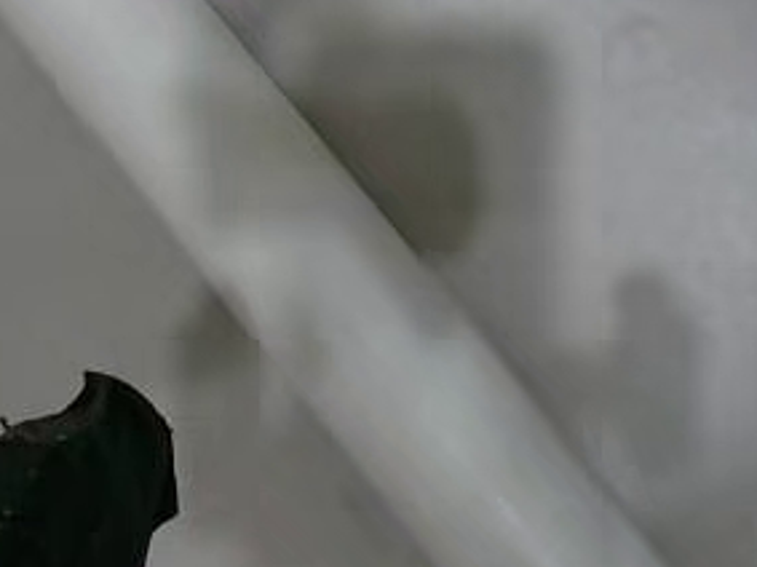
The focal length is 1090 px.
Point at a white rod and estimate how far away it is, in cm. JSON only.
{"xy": [300, 284], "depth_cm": 15.3}
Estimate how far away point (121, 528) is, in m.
0.090
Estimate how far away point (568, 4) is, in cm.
16.8
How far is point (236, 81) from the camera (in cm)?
15.5
